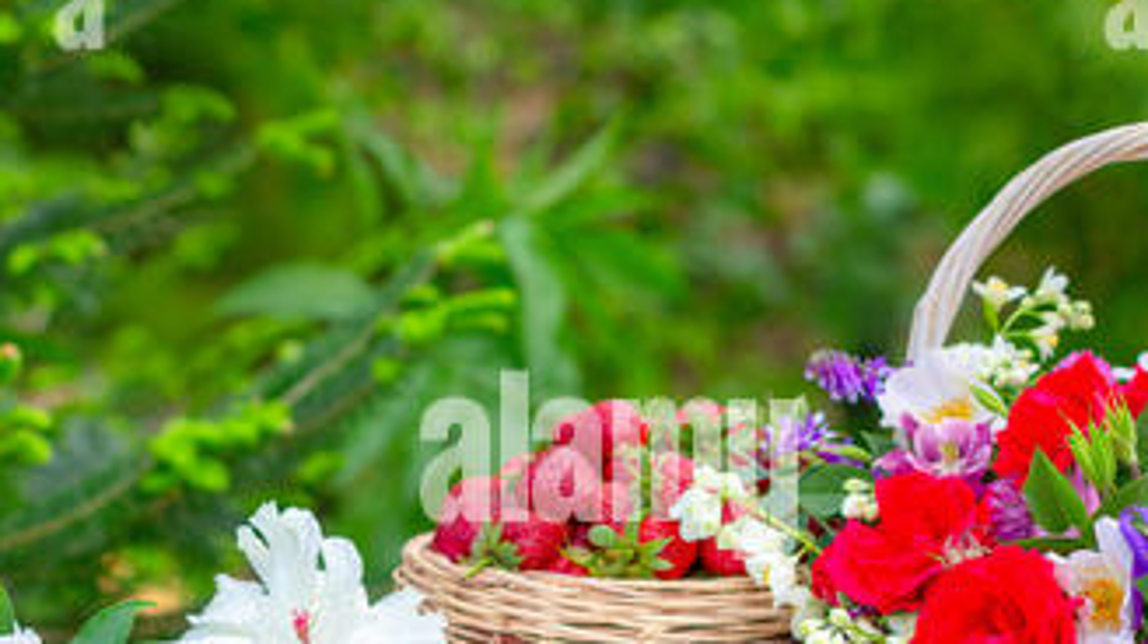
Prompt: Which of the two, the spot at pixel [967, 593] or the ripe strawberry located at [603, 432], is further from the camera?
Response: the ripe strawberry located at [603, 432]

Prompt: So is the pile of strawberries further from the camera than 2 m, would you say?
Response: no

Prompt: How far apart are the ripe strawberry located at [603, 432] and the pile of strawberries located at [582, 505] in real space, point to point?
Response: about 0.039 m

